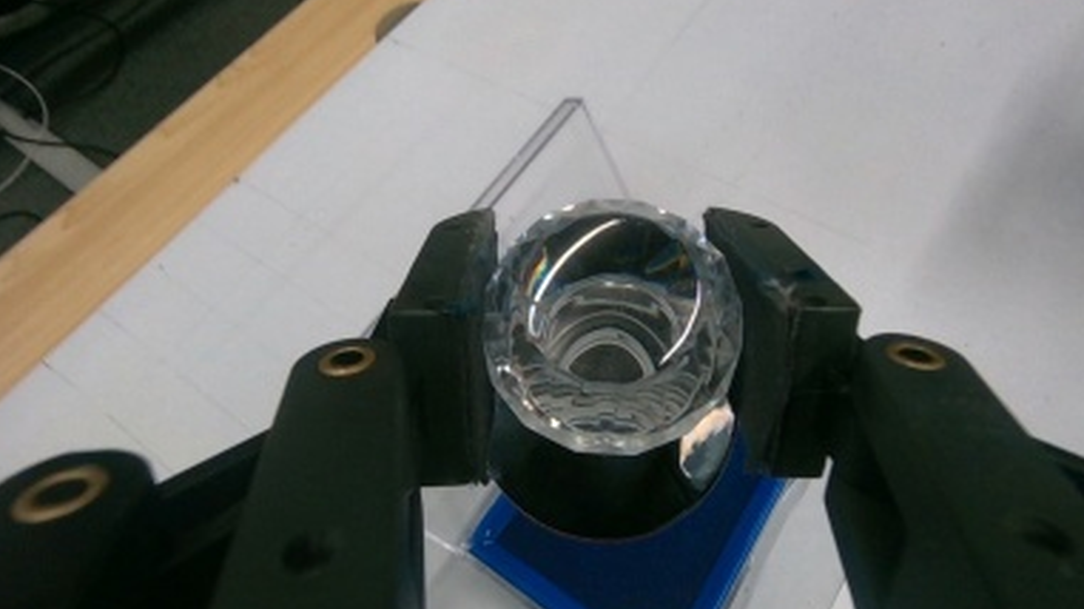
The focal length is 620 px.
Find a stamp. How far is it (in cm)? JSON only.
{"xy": [613, 325], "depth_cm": 9.7}
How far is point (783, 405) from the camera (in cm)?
8.4
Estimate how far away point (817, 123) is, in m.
0.301
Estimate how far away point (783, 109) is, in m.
0.307
